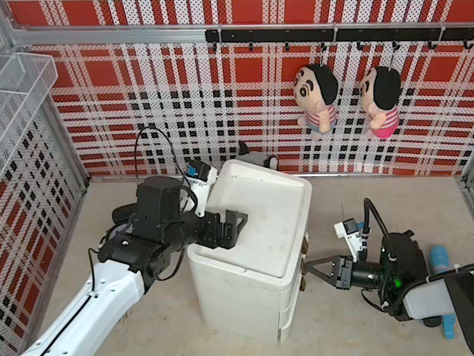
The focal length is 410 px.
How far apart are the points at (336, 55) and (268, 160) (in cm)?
30.3
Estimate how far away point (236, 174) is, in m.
0.897
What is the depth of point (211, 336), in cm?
92.4
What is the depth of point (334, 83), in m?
0.961
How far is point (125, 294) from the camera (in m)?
0.525
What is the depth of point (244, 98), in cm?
108.3
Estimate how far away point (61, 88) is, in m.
1.038
